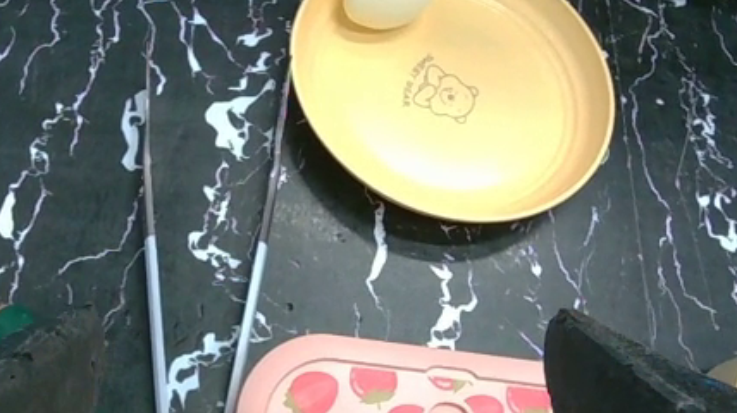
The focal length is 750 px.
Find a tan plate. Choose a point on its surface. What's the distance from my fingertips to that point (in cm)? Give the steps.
Where the fingertips would meet: at (320, 323), depth ≈ 14.9 cm
Tan plate: at (460, 102), depth ≈ 45.8 cm
Ahead = object depth − fingertip depth = 45.8 − 14.9 = 30.9 cm
Right of the fingertips ≈ 8.1 cm
Down from the fingertips ≈ -9.9 cm
Distance = √(ahead² + right² + down²) = √(30.9² + 8.1² + (-9.9)²) = 33.4 cm
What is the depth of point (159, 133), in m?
0.420
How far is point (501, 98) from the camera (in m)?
0.464
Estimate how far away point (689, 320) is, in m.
0.432
